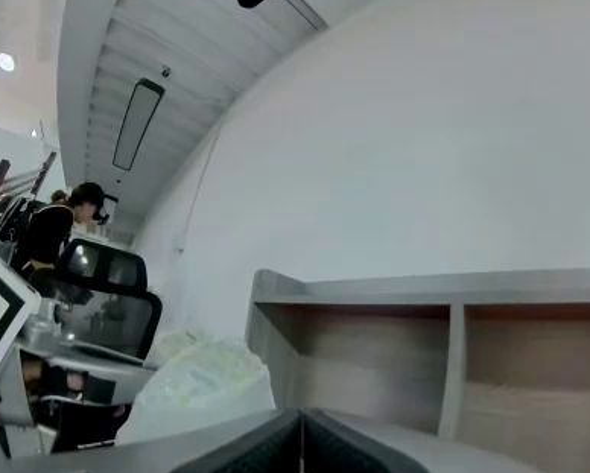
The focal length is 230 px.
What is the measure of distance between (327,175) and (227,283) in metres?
0.458

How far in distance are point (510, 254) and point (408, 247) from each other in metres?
0.156

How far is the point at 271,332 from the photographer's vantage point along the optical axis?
1.257ft

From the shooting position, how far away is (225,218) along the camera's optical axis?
36.89 inches

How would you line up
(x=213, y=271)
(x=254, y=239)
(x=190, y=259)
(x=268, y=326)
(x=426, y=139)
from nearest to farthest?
(x=268, y=326) → (x=426, y=139) → (x=254, y=239) → (x=213, y=271) → (x=190, y=259)

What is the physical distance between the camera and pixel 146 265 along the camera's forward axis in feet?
6.684

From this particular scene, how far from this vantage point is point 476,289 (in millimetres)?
248

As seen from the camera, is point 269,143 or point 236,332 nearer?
point 236,332

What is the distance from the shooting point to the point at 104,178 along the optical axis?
2.766 m

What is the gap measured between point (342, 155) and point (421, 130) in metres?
0.195

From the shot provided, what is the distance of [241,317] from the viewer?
24.14 inches

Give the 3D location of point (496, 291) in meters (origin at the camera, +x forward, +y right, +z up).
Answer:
(0.153, 0.170, -0.036)

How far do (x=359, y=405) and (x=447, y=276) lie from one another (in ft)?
0.812

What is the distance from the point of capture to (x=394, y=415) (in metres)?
0.254

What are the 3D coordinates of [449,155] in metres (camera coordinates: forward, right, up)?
(0.377, 0.273, 0.158)

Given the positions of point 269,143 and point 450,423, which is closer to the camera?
point 450,423

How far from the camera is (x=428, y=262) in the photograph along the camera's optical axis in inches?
12.99

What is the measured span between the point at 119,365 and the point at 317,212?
1.608 ft

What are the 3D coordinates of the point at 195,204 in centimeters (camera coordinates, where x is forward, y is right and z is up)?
(136.6, -59.8, 21.0)

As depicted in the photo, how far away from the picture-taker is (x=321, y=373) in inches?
14.58

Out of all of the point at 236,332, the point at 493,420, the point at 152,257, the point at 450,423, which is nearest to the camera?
the point at 450,423

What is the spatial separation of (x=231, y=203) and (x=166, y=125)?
1693 mm
